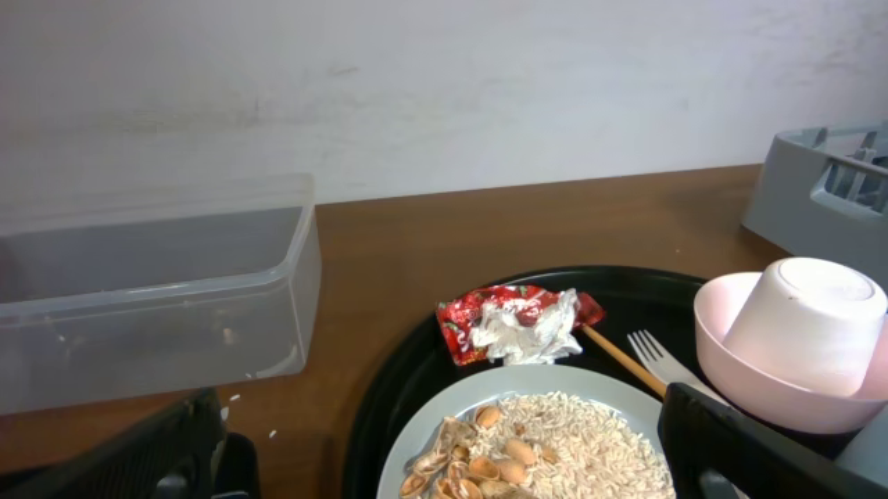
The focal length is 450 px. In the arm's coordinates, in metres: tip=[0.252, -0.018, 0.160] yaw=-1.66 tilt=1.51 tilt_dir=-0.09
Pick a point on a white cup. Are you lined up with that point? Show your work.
White cup: pixel (809, 322)
Spot straight below the gripper: below the picture
Gap right in the picture: about 0.207 m
Gap up in the picture: about 0.137 m
Picture right, in the arm's axes = (cos(yaw), sin(yaw)) = (cos(-1.66), sin(-1.66)) = (-0.089, -0.996)
Picture up, in the arm's axes = (-sin(yaw), cos(yaw)) = (0.996, -0.089)
Move = gap right * picture right + gap up * picture up = 0.207 * (-0.089, -0.996) + 0.137 * (0.996, -0.089) = (0.118, -0.218) m
Target = tip + move = (0.252, -0.018) + (0.118, -0.218) = (0.370, -0.236) m
Distance to move = sqrt(0.118^2 + (-0.218)^2) = 0.248 m
Lined up (within 0.02 m)? 0.248 >= 0.02, so no
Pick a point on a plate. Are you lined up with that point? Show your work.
Plate: pixel (415, 442)
Spot straight below the gripper: below the picture
Gap right in the picture: about -0.025 m
Gap up in the picture: about 0.116 m
Picture right, in the arm's axes = (cos(yaw), sin(yaw)) = (cos(-1.66), sin(-1.66)) = (-0.089, -0.996)
Picture up, in the arm's axes = (-sin(yaw), cos(yaw)) = (0.996, -0.089)
Move = gap right * picture right + gap up * picture up = -0.025 * (-0.089, -0.996) + 0.116 * (0.996, -0.089) = (0.118, 0.015) m
Target = tip + move = (0.252, -0.018) + (0.118, 0.015) = (0.370, -0.003) m
Distance to move = sqrt(0.118^2 + 0.015^2) = 0.119 m
Lined up (within 0.02 m)? 0.119 >= 0.02, so no
